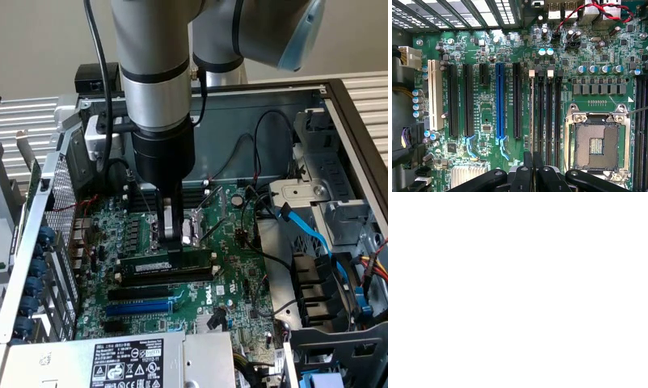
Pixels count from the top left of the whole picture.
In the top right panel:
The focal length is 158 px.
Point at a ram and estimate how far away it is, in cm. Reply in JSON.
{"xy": [531, 103], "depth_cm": 18.9}
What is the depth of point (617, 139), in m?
0.185
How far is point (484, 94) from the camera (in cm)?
19.9
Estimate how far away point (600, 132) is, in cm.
18.7
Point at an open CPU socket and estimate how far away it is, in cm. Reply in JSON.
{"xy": [597, 144], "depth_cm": 18.9}
